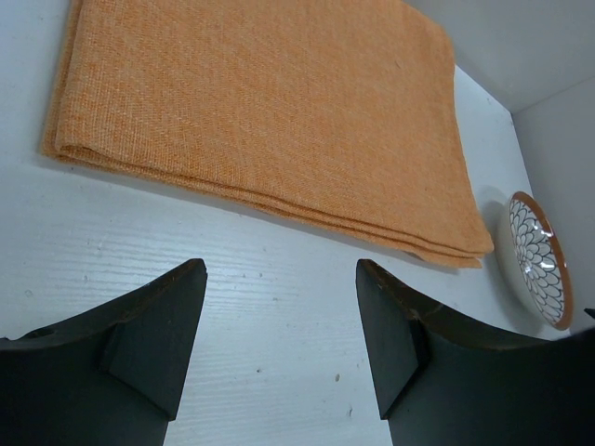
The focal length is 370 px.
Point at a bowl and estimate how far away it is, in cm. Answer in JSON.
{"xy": [530, 255], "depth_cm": 59.0}
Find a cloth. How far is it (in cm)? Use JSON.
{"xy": [304, 111], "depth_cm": 32.1}
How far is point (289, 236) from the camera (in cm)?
28.2
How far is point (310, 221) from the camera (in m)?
0.283
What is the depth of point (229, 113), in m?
0.262
